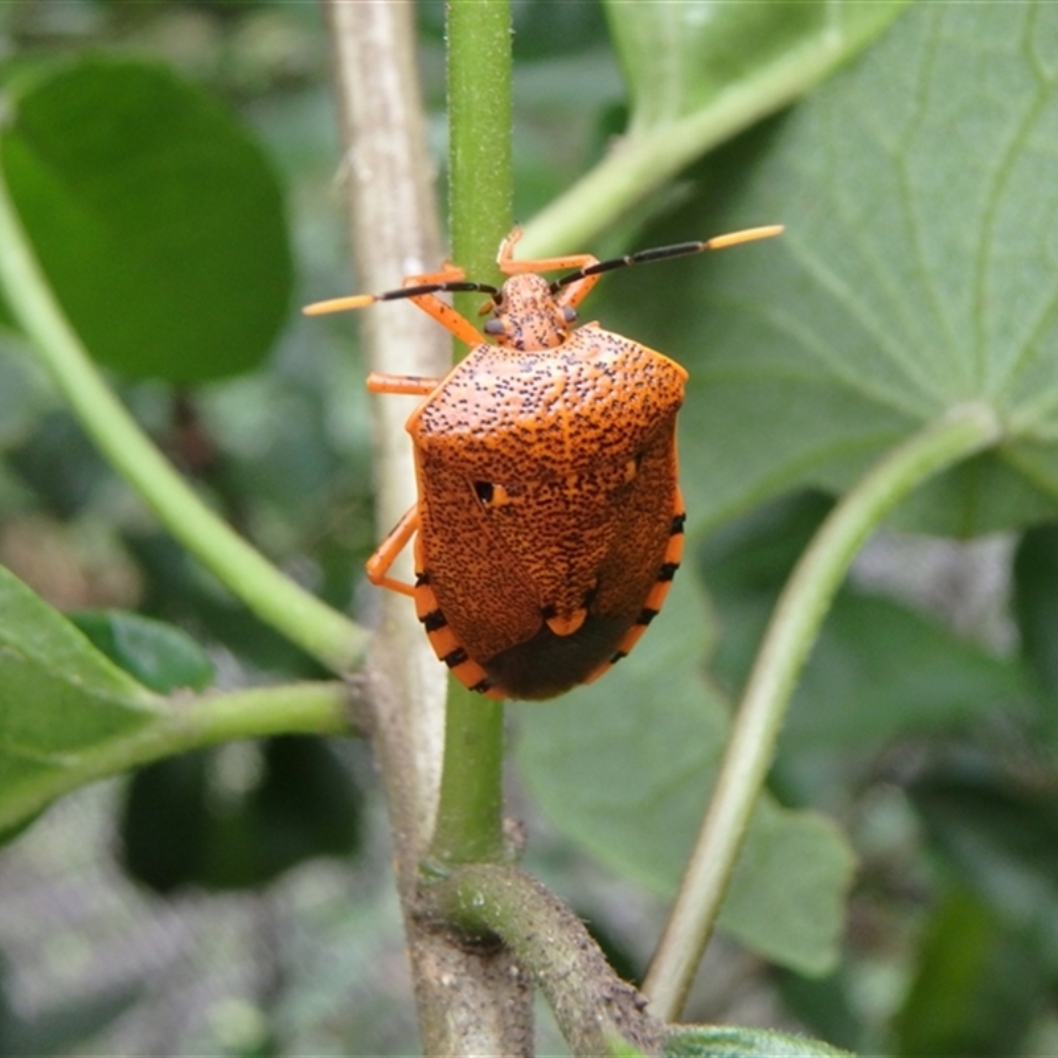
the orange shield bug observed depth (metres) = 0.064
farther one between the green plant stem at pixel (780, 684) and the surface at (183, 340) = surface at (183, 340)
real distance the green plant stem at pixel (780, 684) to the surface at (355, 152) (metres) = 0.026
the surface at (355, 152) camera range (metres) = 0.076
the surface at (1022, 422) z-depth (metres) = 0.074
the surface at (704, 392) depth (from camera) (metres) = 0.082
